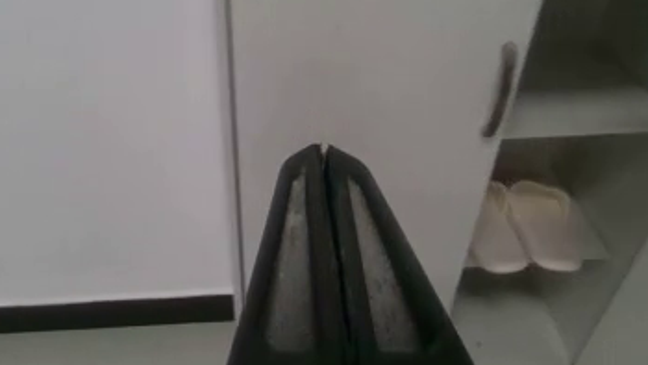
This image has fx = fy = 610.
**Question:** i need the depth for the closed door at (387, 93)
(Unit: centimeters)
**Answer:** 50.7 centimeters.

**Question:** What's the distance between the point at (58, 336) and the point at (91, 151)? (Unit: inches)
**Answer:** 16.3 inches.

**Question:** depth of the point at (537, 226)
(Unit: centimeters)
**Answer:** 82.5 centimeters.

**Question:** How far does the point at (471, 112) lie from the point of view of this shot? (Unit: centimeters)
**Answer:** 53.2 centimeters.

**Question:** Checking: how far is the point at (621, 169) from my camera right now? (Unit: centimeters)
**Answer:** 78.9 centimeters.

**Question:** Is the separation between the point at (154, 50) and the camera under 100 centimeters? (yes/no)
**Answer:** Yes.

